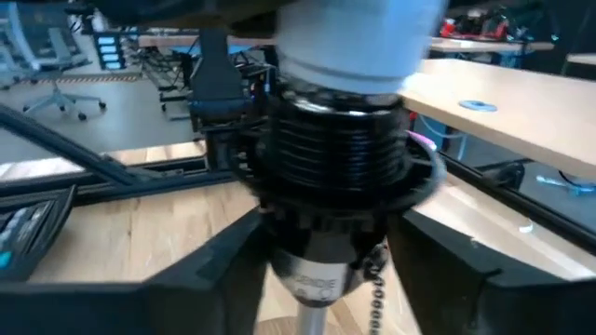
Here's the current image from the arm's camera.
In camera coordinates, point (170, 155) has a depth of 20.5 in.
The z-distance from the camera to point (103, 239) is 13.2 in.
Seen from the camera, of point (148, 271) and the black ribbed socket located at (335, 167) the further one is point (148, 271).
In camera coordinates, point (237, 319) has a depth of 2.9 in.
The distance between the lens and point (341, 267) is 3.4 in.
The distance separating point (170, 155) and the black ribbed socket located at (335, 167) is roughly 19.9 in.
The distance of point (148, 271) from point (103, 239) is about 3.3 in.
